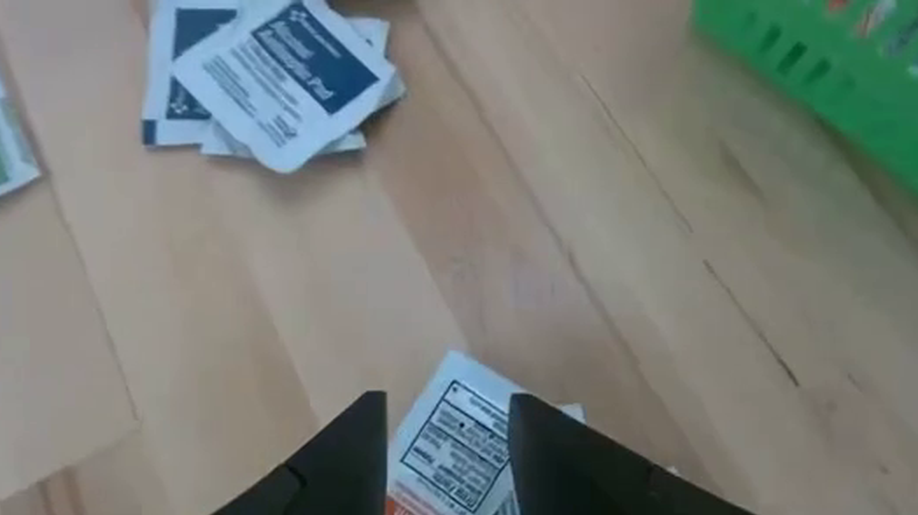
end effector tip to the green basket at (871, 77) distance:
125 mm
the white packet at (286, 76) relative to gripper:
42 mm to the left, 62 mm up and 82 mm forward
